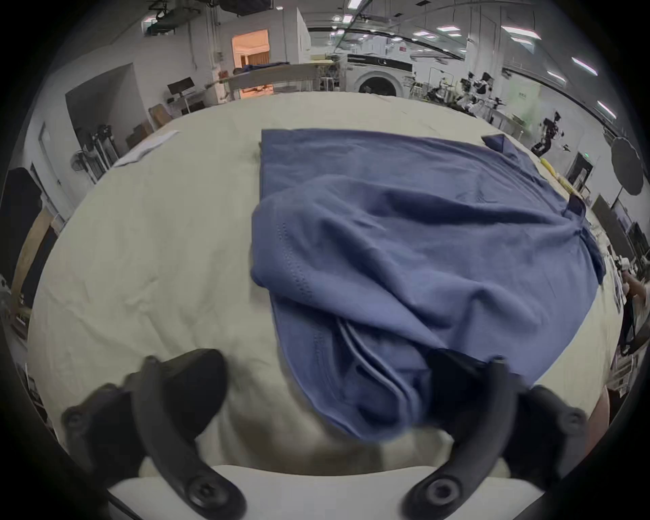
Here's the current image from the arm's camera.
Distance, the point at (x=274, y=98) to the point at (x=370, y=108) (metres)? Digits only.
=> 0.307
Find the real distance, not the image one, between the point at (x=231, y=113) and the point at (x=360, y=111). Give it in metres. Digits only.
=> 0.325
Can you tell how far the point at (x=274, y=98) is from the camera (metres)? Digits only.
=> 0.437
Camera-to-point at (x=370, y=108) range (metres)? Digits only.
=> 0.356
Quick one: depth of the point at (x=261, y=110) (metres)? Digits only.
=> 0.343
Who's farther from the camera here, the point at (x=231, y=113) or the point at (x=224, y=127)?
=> point at (x=231, y=113)
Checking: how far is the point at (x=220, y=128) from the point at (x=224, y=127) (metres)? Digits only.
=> 0.009
